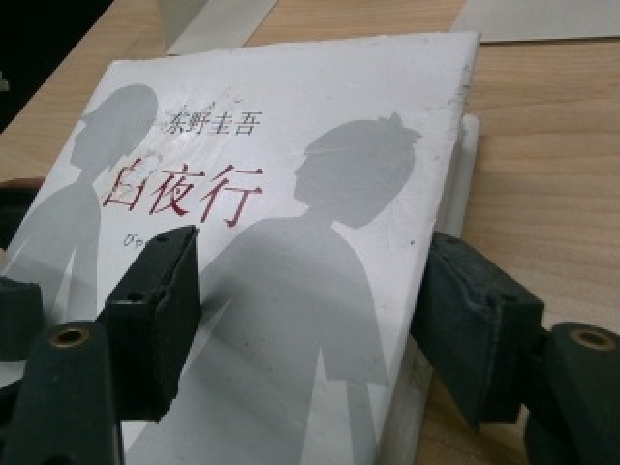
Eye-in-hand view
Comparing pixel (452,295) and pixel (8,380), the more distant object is pixel (8,380).
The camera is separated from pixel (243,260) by 10.3cm.
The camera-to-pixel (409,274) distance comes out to 8.8cm.
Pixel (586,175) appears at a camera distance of 13.6cm.
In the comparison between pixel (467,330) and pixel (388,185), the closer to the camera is pixel (467,330).
